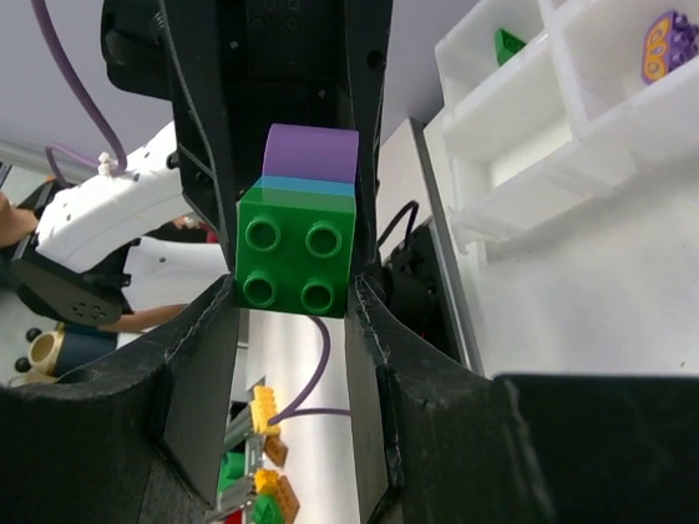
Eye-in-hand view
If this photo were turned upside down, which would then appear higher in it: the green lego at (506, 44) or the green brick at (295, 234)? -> The green brick
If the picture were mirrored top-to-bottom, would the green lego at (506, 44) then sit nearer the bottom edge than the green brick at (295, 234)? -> Yes
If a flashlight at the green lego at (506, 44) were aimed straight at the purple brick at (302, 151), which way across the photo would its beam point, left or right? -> Left
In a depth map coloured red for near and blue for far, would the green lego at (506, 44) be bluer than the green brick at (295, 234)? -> Yes
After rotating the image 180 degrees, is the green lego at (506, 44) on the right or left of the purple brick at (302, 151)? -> Left
